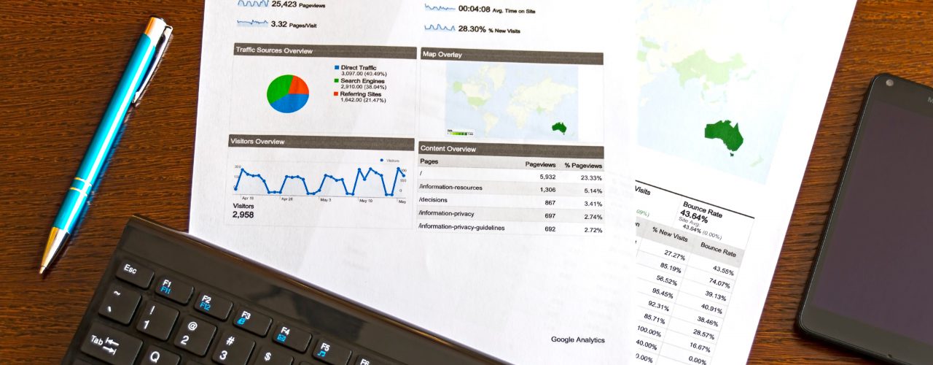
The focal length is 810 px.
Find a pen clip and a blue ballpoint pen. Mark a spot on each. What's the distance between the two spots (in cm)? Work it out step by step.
Pen clip: at (154, 63), depth ≈ 40.2 cm
Blue ballpoint pen: at (108, 134), depth ≈ 38.8 cm
Gap in the image plane ≈ 4.0 cm
Depth gap = 40.2 − 38.8 = 1.4 cm
Total distance = √(gap in the image plane² + depth gap²) = √(4.0² + 1.4²) = 4.2 cm
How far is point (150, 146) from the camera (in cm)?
39.5
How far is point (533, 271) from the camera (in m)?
0.396
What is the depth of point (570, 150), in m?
0.407
